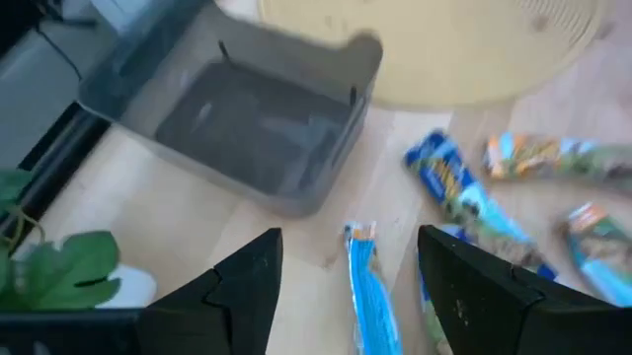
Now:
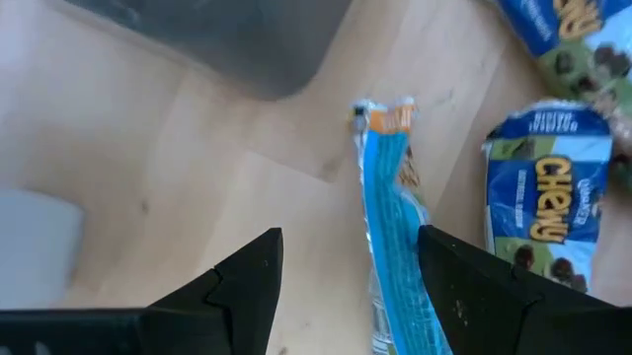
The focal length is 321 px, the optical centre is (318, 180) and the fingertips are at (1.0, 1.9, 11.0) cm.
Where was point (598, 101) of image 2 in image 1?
[467, 226]
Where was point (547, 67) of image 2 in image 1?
[444, 209]
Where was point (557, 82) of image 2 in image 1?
[449, 216]
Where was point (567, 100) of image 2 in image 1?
[454, 224]
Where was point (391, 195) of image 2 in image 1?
[366, 272]
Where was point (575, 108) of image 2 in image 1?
[456, 230]
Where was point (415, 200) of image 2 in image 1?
[380, 279]
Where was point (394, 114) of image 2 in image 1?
[366, 230]
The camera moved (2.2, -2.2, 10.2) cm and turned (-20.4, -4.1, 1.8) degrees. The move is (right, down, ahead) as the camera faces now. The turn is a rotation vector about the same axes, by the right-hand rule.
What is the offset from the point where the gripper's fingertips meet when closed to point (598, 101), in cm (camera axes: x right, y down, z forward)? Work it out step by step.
Match in image 1: (467, 226)
Lens distortion: small
Corrected for the turn = (467, 226) rotated by (20.4, 4.1, -1.8) degrees = (498, 104)
Parallax in x = 498 - 598 = -100 px
Pixels from centre = 498 - 318 = 180 px
Depth = (focal length * move right - pixels from centre * move ahead) / parallax = (321 * 2.2 - 180 * 10.2) / (-100) = (706.2 - 1836) / (-100) = -1129.8 / (-100) = 11.3 cm
Right of the camera = (x - centre x) * depth / focal length = (598 - 318) * 11.3 / 321 = 9.9 cm
Down from the camera = (y - centre y) * depth / focal length = (101 - 180) * 11.3 / 321 = -2.8 cm
From the fingertips = (right, down, depth) - fingertips = (9.9, -2.8, 11.3) - (1.0, 1.9, 11.0) = (8.9, -4.7, 0.3) cm
Between the fingers? no
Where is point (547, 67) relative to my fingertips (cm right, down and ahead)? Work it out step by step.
Match in image 1: (444, 209)
Lens distortion: small
Corrected for the turn = (444, 209) rotated by (20.4, 4.1, -1.8) degrees = (476, 87)
Parallax in x = 476 - 547 = -71 px
Pixels from centre = 476 - 318 = 158 px
Depth = (focal length * move right - pixels from centre * move ahead) / parallax = (321 * 2.2 - 158 * 10.2) / (-71) = (706.2 - 1611.6) / (-71) = -905.4 / (-71) = 12.8 cm
Right of the camera: about 9.3 cm
Down from the camera: about -4.6 cm
From the fingertips = (right, down, depth) - fingertips = (9.3, -4.6, 12.8) - (1.0, 1.9, 11.0) = (8.3, -6.5, 1.8) cm
Between the fingers? no
